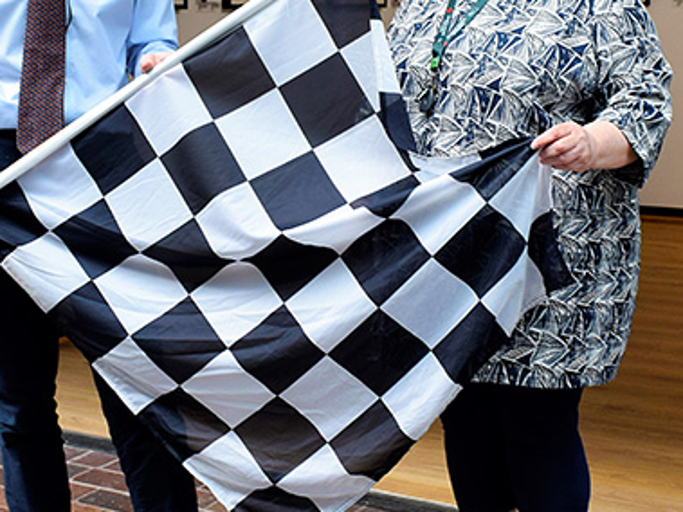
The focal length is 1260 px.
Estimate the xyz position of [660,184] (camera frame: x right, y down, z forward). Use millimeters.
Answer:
(2134, -479, 8427)

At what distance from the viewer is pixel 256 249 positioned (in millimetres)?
2288

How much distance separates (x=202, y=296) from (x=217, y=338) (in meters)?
0.08

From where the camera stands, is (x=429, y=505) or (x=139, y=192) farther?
(x=429, y=505)

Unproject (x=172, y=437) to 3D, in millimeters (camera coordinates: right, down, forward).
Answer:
(-322, 343, 2421)

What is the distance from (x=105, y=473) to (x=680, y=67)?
18.8 feet

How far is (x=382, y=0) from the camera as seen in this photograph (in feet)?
24.6

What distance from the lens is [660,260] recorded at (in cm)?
698

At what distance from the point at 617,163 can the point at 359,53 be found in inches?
19.6

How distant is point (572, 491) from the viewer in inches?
97.2

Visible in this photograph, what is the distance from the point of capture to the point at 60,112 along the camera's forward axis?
238cm

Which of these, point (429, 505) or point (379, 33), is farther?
point (429, 505)

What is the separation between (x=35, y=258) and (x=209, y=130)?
417 millimetres

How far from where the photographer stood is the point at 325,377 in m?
2.31

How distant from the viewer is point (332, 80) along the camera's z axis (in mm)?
2268

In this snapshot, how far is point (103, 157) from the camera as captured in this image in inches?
92.1

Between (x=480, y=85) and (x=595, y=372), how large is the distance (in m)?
0.57

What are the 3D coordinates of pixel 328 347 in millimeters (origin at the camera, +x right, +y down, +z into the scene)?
(-23, 163, 2294)

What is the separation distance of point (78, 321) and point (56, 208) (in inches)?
8.6

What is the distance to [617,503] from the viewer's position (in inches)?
135

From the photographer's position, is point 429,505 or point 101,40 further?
point 429,505
